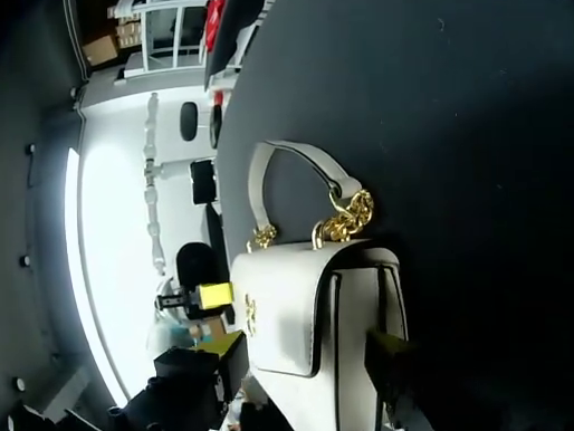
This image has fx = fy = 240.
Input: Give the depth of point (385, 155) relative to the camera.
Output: 0.108 meters
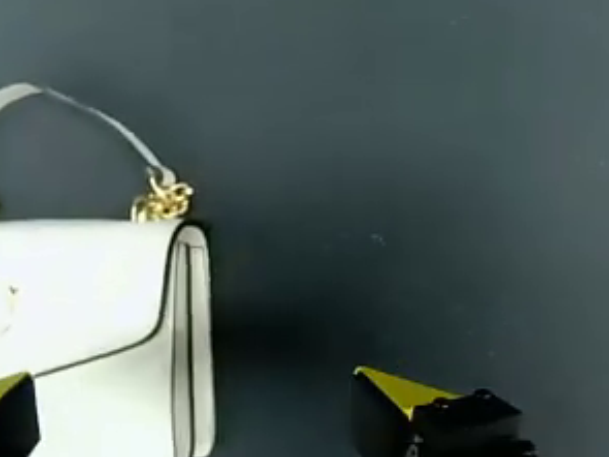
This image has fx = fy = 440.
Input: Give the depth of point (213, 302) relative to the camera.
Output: 0.229 meters
